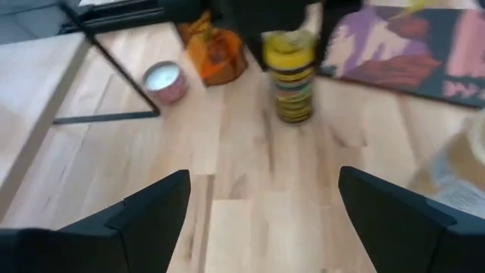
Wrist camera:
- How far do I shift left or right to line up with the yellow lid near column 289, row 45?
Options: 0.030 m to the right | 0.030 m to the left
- 0.030 m to the right
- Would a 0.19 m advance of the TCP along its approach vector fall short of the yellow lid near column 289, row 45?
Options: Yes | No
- No
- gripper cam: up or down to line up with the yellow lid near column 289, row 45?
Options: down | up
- up
